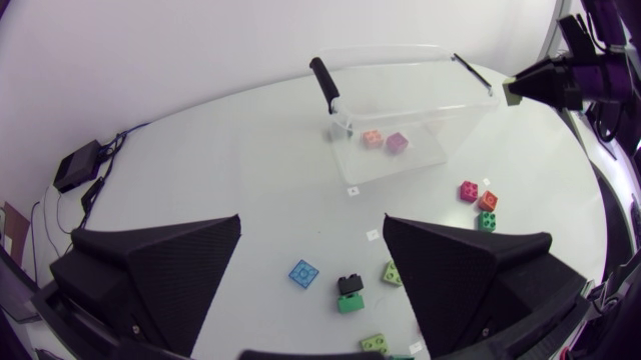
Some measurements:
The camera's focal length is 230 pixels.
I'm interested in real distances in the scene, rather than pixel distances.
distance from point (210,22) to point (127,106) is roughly 34.3 cm
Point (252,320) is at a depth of 26.4 cm.
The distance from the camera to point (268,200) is 38.4 cm.
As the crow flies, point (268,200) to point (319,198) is 8.8 cm.
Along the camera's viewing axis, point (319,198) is 38.2 cm out.
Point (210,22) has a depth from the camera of 41.6 cm.
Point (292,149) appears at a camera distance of 45.0 cm.
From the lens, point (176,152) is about 46.7 cm away.
